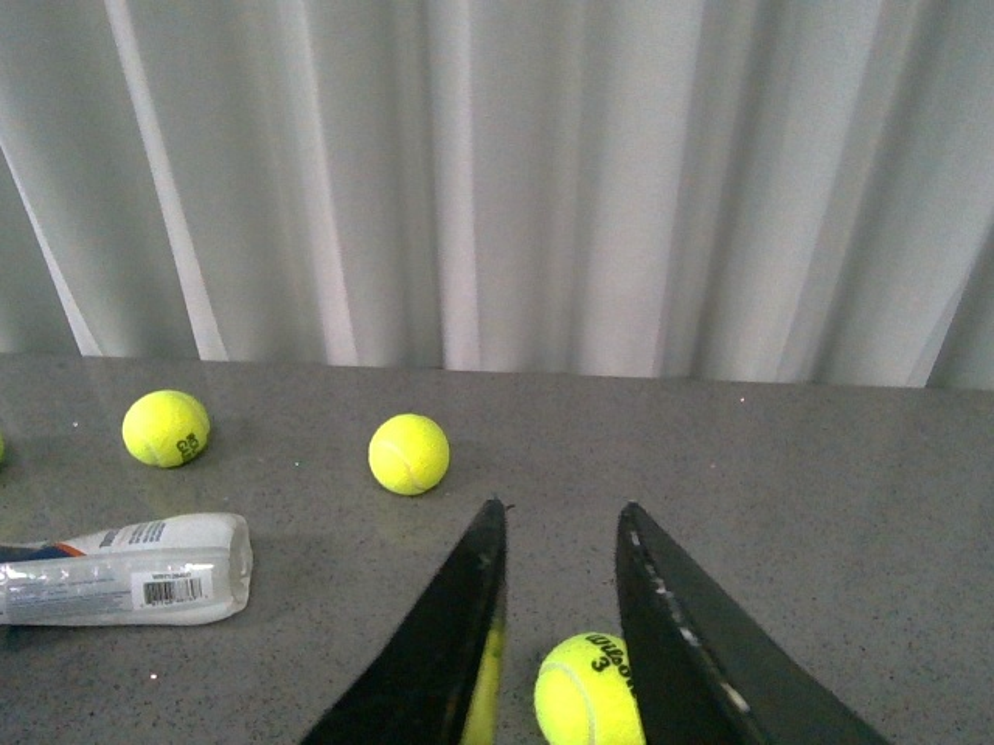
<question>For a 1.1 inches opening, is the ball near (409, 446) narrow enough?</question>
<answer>nope</answer>
